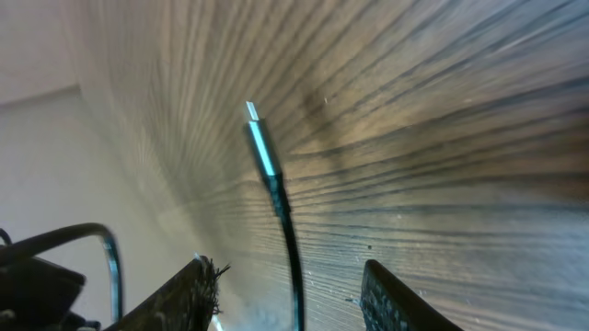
* **front-most of pixel (268, 88), pixel (18, 296):** Pixel (268, 88)
* **camera-to-pixel (43, 53) distance:** 562 mm
* **pixel (539, 214) camera depth:** 83 mm
* **distance to pixel (386, 152) minus distance to pixel (460, 23):** 36 mm
